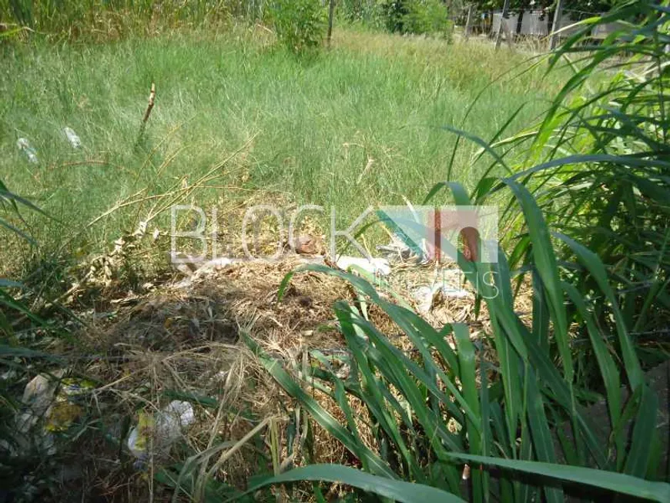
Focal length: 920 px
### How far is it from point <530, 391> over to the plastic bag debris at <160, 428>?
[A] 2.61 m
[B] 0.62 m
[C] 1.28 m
C

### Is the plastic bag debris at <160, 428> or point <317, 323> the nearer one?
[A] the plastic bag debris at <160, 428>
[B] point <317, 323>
A

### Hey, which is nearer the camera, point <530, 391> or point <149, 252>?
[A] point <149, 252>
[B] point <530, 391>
B

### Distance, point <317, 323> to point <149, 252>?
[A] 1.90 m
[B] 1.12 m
B

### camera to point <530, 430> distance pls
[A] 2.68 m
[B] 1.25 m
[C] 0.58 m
A

